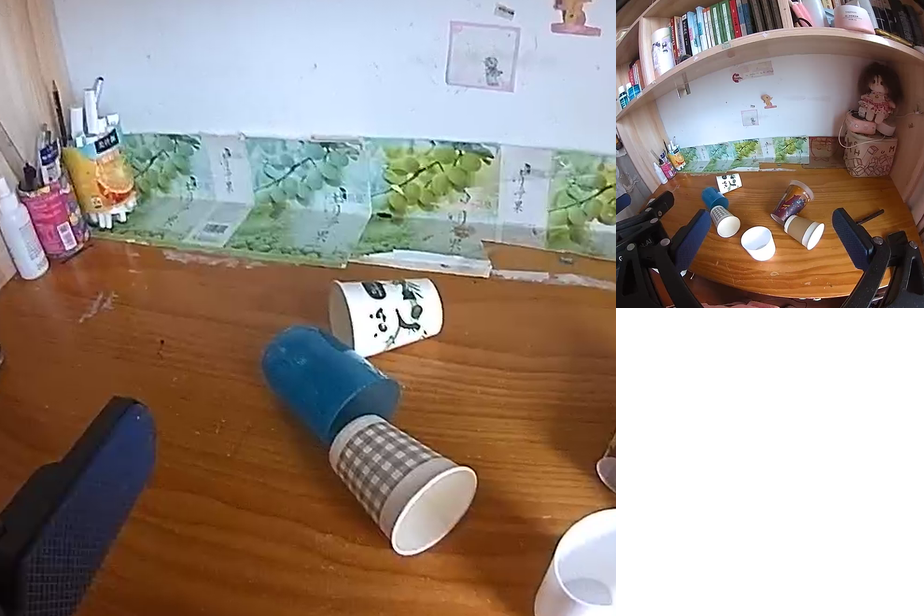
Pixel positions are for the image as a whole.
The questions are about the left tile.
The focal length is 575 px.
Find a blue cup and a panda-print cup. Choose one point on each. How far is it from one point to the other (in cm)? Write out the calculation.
Blue cup: at (325, 381), depth ≈ 40.4 cm
Panda-print cup: at (386, 317), depth ≈ 46.8 cm
Offset across the image ≈ 5.7 cm
Depth offset = 46.8 - 40.4 = 6.4 cm
Total distance = sqrt(offset across the image^2 + depth offset^2) = sqrt(5.7^2 + 6.4^2) = 8.6 cm
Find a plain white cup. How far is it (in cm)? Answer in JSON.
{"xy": [601, 575], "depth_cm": 25.9}
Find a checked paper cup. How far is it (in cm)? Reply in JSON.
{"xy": [397, 478], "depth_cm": 32.9}
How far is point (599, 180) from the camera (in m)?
0.597
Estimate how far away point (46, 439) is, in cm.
41.9
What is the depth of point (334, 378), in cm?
40.4
